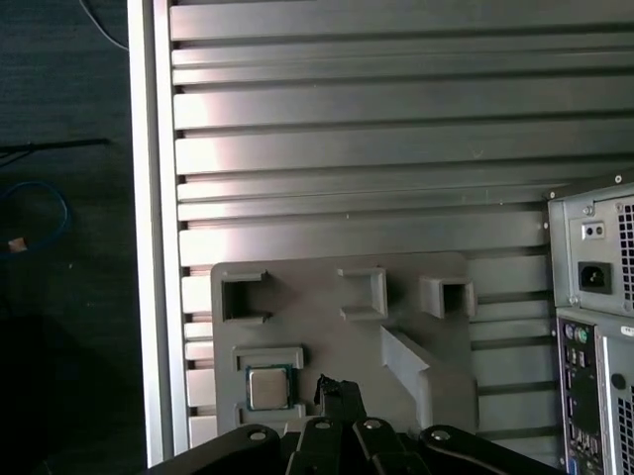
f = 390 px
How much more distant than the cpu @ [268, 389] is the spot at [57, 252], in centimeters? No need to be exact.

85

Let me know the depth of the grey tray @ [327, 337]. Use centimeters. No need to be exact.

33

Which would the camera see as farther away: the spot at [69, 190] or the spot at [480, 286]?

spot at [69, 190]

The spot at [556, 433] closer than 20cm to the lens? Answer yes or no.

no

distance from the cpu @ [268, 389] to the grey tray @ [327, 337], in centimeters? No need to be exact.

6

